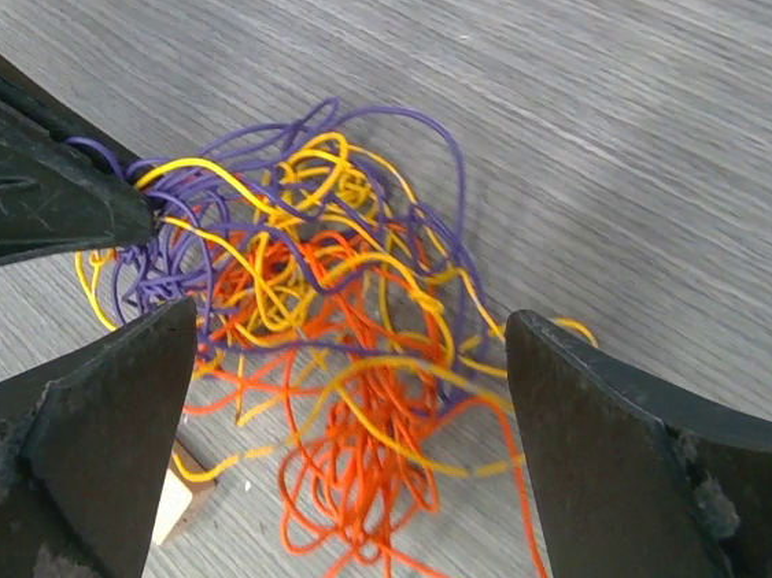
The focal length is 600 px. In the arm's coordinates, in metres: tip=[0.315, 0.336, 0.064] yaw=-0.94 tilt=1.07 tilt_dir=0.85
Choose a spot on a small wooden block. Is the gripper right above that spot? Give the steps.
Small wooden block: pixel (184, 495)
Spot straight below the gripper: (405, 323)
Error right in the picture ~ -0.077 m
Error up in the picture ~ -0.060 m
Picture right, in the arm's axes = (cos(yaw), sin(yaw)) = (cos(-0.94), sin(-0.94)) = (0.590, -0.808)
Picture up, in the arm's axes = (-sin(yaw), cos(yaw)) = (0.808, 0.590)
Move = error right * picture right + error up * picture up = -0.077 * (0.590, -0.808) + (-0.060) * (0.808, 0.590) = (-0.094, 0.027) m
Target = tip + move = (0.315, 0.336) + (-0.094, 0.027) = (0.221, 0.363) m
Length of the move = sqrt((-0.094)**2 + 0.027**2) = 0.098 m
Lined up (within 0.02 m)? 0.098 >= 0.02, so no
